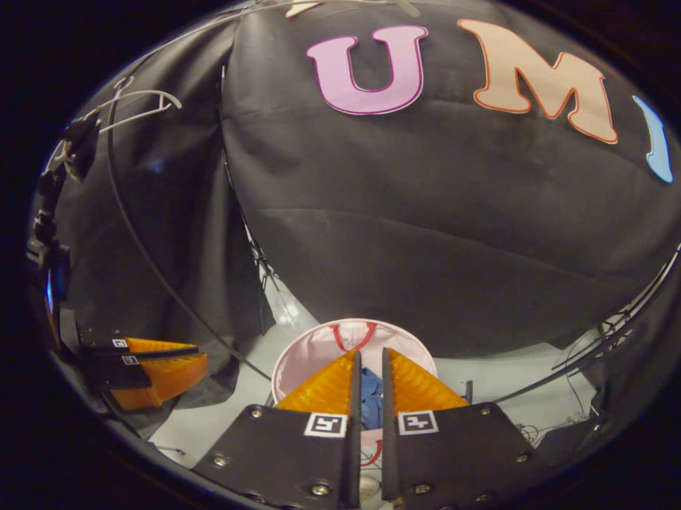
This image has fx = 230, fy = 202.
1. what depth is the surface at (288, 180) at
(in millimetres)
540 mm.
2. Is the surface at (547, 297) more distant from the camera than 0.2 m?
Yes.
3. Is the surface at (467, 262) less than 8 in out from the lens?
No.
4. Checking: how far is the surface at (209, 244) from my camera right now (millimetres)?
631 mm.
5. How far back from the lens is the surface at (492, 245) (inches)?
15.9 in.
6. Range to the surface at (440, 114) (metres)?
0.306 m.
